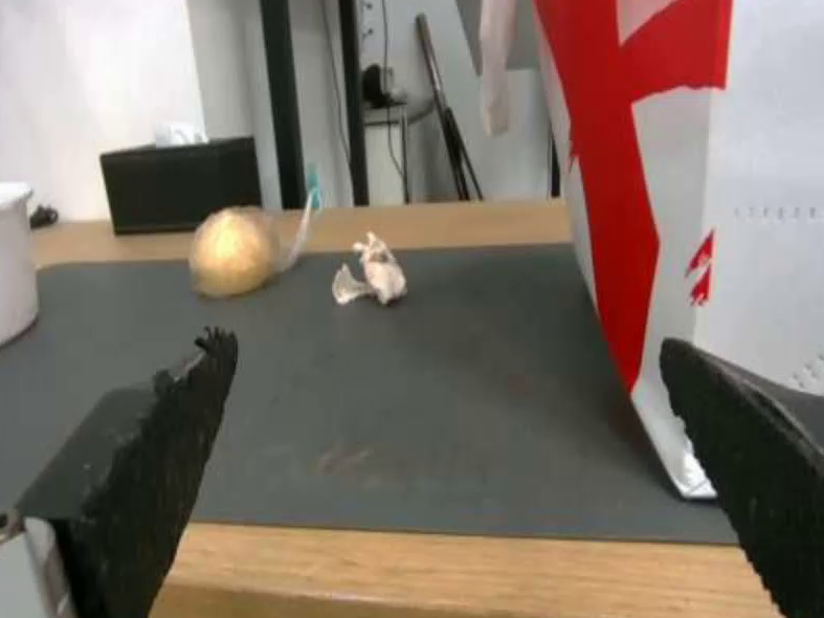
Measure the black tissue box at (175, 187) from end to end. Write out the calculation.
Actual size ≈ 22.6 cm
Opposite edges: (107, 193), (257, 180)
Size in pixels = sqrt((257 - 107)^2 + (193 - 180)^2) = 151 px
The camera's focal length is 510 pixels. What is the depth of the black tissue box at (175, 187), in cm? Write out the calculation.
Depth = focal length * actual size / size in pixels = 510 * 22.6 / 151 = 76.3 cm
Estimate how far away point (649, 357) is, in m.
0.242
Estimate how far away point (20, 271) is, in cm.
45.2
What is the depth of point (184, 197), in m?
0.772
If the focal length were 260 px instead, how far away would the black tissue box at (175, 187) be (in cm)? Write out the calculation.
Depth = focal length * actual size / size in pixels = 260 * 22.6 / 151 = 38.9 cm
